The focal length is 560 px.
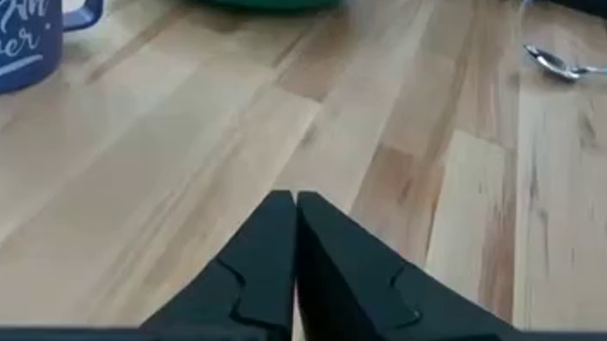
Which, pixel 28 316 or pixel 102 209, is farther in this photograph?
pixel 102 209

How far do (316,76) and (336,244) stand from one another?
0.34 metres

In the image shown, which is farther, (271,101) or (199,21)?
(199,21)

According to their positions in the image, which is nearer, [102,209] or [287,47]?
[102,209]

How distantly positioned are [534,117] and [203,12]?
0.895ft

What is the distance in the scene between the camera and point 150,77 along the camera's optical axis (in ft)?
1.19

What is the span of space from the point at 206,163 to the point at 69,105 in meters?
0.09

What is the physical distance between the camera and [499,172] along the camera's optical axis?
369 millimetres

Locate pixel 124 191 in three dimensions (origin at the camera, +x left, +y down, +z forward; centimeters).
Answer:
(9.4, 1.1, 28.4)

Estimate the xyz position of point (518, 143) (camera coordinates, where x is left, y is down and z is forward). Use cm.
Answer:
(-14.9, -2.0, 40.2)

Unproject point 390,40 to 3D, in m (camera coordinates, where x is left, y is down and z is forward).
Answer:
(-0.074, -0.114, 0.483)

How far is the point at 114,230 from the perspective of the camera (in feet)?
0.86

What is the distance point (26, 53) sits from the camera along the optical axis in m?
0.31

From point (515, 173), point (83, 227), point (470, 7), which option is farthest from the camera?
point (470, 7)

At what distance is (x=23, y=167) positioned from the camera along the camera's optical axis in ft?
0.92

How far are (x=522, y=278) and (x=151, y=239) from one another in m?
0.19

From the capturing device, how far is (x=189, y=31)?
0.42 metres

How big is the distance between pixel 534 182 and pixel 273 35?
22.0 cm

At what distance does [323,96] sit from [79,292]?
21.7 cm

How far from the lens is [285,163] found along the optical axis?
32.9 centimetres

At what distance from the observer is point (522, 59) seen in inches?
20.02

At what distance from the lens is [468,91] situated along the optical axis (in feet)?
1.46

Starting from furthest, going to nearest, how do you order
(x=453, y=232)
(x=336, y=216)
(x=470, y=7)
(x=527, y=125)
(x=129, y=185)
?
(x=470, y=7)
(x=527, y=125)
(x=453, y=232)
(x=129, y=185)
(x=336, y=216)
